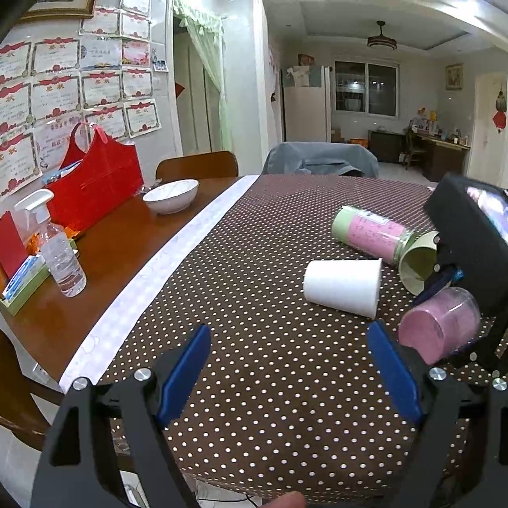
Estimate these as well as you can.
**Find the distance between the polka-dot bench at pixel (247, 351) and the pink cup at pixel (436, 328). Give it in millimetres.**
roughly 194 mm

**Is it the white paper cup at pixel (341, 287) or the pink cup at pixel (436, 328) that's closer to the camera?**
The pink cup is closer to the camera.

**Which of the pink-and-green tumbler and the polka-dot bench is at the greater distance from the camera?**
The pink-and-green tumbler is farther.

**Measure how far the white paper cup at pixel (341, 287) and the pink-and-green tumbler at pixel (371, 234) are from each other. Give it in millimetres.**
It comes to 134 mm.

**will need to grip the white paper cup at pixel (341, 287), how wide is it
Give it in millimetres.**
My estimate is 59 mm.

